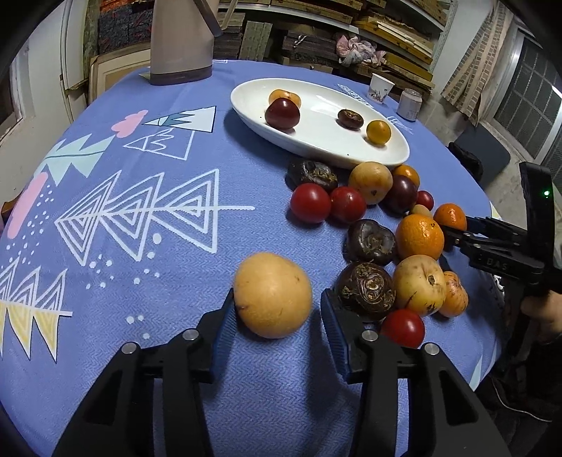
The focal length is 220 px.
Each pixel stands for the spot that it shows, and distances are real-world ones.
> Calculate the distance from the spot at <229, 229> to the spot at <355, 275>.
approximately 0.092 m
> Less than 0.19 m between the lens and the spot at <106, 270>?
yes
> In the actual world, the spot at <338, 381> is how far from the spot at <106, 270>?
approximately 0.167 m
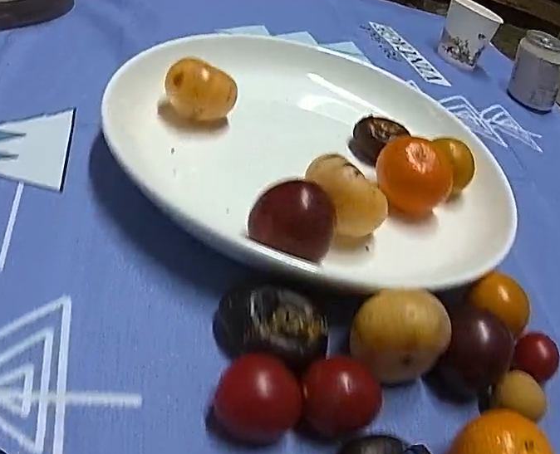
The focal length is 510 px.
> Calculate the distance from the spot at <410, 435> to the spot at <325, 334>.
approximately 0.057 m
> Less than 0.2 m between the lens and the spot at <265, 172>?
no
> In the actual world, the spot at <501, 197> is how far from the spot at <265, 172>?
approximately 0.152 m
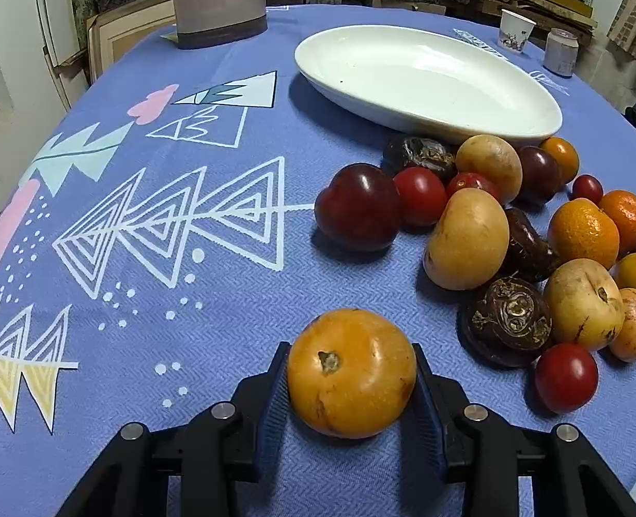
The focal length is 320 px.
> Calculate the distance from the spot at <432, 505> to the spot at <466, 247>.
approximately 0.102 m
> Less than 0.35 m between the lens and the spot at <526, 202>?
yes
> In the actual world, the spot at <188, 194> is how far from the spot at <362, 312>?
approximately 0.138 m
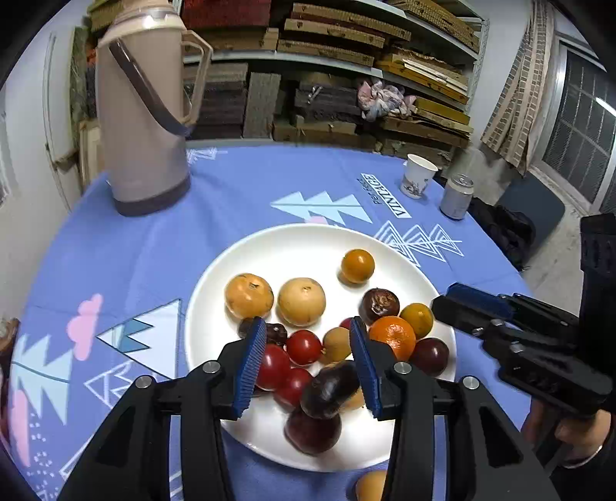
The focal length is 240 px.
> Calculate the distance from the spot at <155, 313> to the spot at <190, 120>.
approximately 0.297 m
> Less than 0.44 m between the lens and the spot at <190, 120>?
yes
> In the actual world, the spot at <350, 431> is how far from the spot at <140, 345>?
approximately 0.210 m
